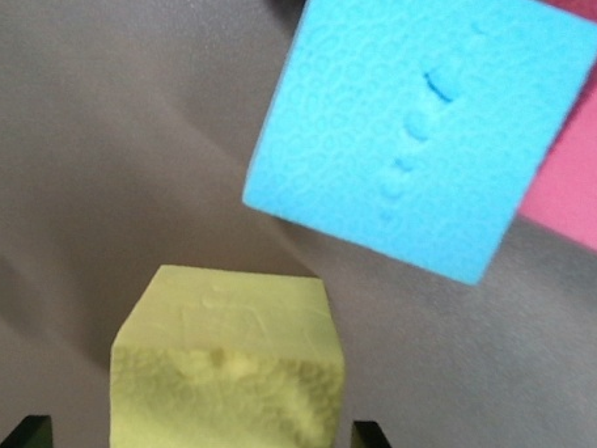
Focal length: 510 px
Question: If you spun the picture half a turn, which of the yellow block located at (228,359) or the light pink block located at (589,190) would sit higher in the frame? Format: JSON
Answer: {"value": "the yellow block"}

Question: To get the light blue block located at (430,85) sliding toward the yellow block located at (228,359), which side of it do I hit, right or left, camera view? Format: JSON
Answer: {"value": "right"}

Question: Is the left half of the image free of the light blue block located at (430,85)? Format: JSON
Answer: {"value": "yes"}

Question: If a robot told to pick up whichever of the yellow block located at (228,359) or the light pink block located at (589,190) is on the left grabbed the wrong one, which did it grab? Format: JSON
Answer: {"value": "the light pink block"}

